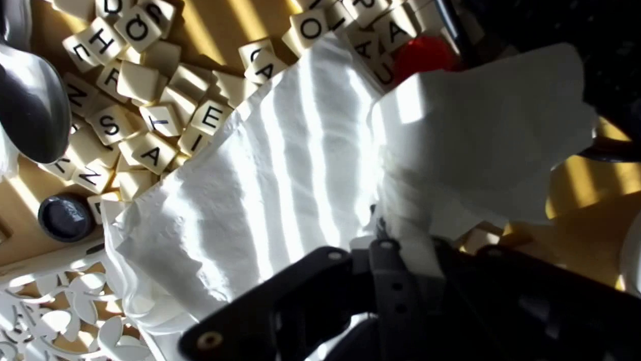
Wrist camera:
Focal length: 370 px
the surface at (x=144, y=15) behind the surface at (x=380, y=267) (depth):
9 cm.
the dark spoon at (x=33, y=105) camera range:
20 cm.
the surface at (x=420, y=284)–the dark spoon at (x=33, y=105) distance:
21 cm.
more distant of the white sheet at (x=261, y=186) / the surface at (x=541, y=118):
The white sheet at (x=261, y=186).
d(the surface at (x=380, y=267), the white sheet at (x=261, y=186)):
11 cm.
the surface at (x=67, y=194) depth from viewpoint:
23 cm.
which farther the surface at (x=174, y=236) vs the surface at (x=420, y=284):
The surface at (x=174, y=236).
